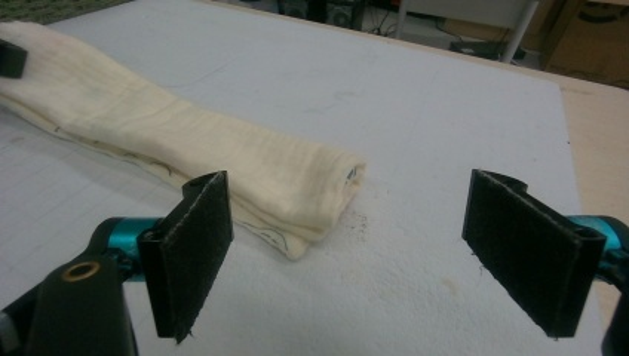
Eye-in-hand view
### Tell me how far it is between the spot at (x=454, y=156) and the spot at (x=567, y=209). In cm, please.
8.0

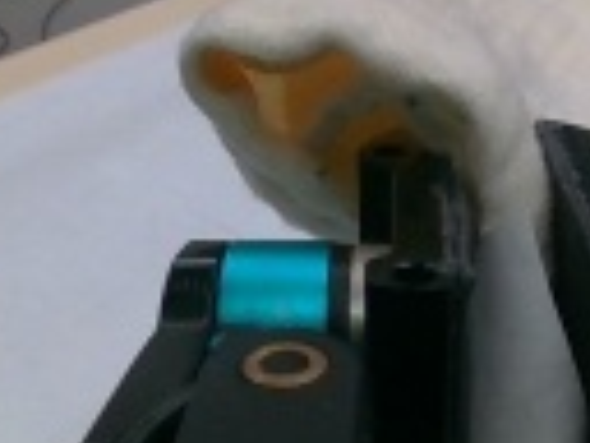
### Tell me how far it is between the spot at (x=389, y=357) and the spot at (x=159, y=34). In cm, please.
49.1

